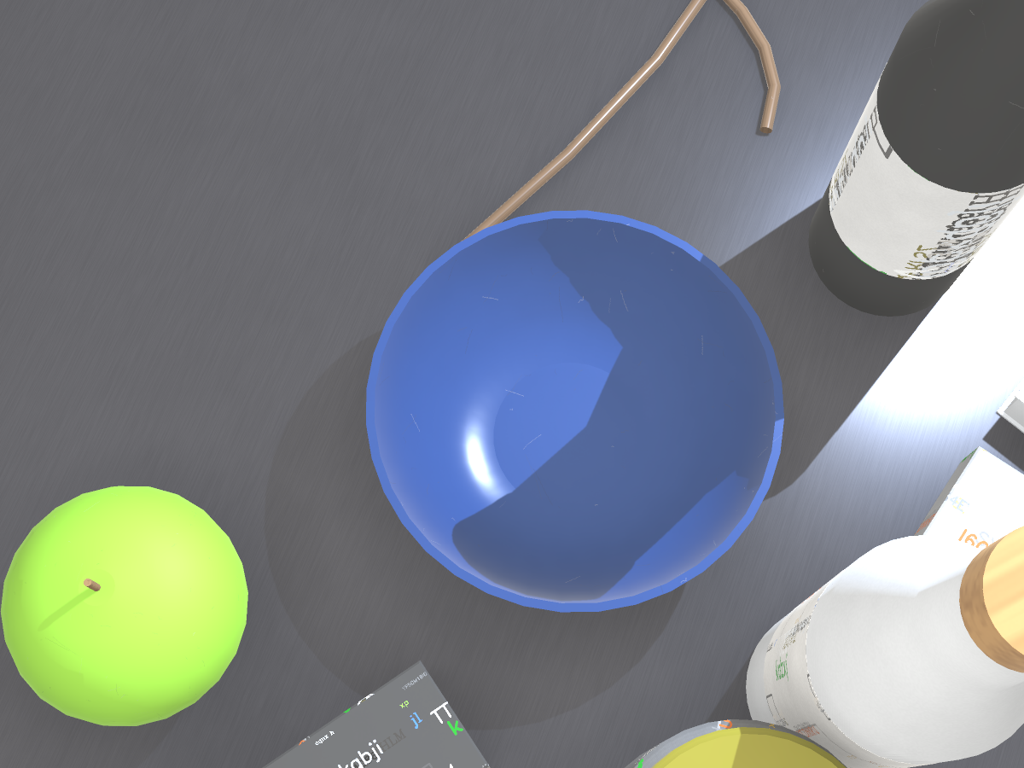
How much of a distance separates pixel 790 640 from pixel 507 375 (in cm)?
16.3

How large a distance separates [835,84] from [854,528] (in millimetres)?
184

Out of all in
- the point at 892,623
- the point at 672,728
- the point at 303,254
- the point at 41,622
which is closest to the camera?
the point at 892,623

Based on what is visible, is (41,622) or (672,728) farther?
(672,728)

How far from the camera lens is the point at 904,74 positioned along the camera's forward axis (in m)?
0.436

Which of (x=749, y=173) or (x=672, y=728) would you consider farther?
(x=749, y=173)

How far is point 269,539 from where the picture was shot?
0.541m

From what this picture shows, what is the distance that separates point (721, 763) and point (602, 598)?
0.308 ft

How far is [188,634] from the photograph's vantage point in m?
0.468

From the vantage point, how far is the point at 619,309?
0.551 meters

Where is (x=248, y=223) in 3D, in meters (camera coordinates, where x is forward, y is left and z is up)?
(0.578, 0.104, 0.064)

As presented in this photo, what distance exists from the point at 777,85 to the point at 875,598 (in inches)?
10.93

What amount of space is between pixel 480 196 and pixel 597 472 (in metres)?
0.122

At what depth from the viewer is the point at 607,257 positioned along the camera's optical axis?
1.770ft

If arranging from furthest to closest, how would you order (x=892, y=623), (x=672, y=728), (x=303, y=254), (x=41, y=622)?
(x=303, y=254) > (x=672, y=728) > (x=41, y=622) > (x=892, y=623)

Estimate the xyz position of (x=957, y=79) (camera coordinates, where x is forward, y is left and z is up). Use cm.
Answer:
(41.8, -12.8, 8.7)

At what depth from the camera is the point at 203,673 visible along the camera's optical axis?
0.478 meters

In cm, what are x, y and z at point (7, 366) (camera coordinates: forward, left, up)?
(56.1, 19.4, 0.7)

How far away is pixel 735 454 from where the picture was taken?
0.523m

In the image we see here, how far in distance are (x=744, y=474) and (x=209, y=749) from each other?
21.3 centimetres

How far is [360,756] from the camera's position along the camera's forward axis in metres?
0.484

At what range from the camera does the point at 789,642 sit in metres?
0.442
